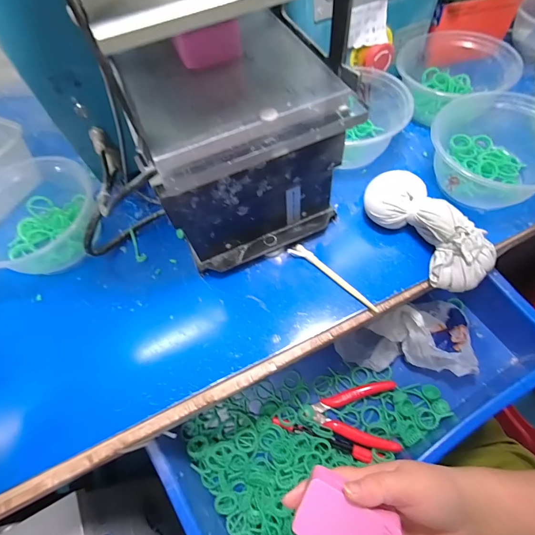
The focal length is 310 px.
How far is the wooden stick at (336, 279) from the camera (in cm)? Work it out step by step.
Edges: (289, 248), (378, 311)
Actual span ≈ 10.9 cm
Span in the image = √((378 − 289)² + (311 − 248)²) = 109 px
Distance from the camera = focal length × actual span / span in the image = 310 × 10.9 / 109 = 31.0 cm
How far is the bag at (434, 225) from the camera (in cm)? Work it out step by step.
Edges: (378, 174), (479, 283)
Actual span ≈ 14.7 cm
Span in the image = √((479 − 378)² + (283 − 174)²) = 149 px
Distance from the camera = focal length × actual span / span in the image = 310 × 14.7 / 149 = 30.6 cm
